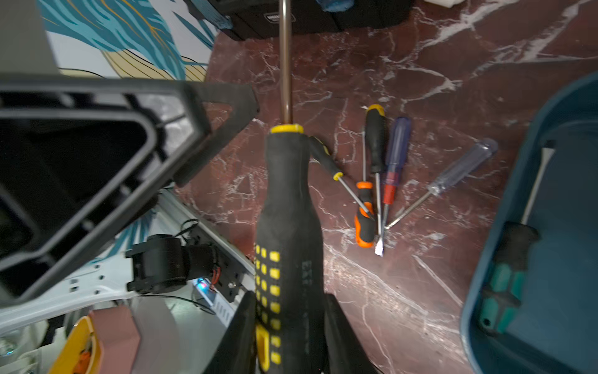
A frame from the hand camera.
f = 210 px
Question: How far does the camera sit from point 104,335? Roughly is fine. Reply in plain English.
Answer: Its depth is about 539 millimetres.

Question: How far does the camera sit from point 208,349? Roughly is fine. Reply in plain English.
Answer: Its depth is about 429 millimetres.

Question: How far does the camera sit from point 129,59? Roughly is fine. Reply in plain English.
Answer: Its depth is about 492 millimetres.

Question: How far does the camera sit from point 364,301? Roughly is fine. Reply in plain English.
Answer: Its depth is about 280 millimetres.

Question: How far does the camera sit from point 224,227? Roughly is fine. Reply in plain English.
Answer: Its depth is about 454 millimetres.

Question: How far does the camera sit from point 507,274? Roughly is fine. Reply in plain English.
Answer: Its depth is about 187 millimetres.

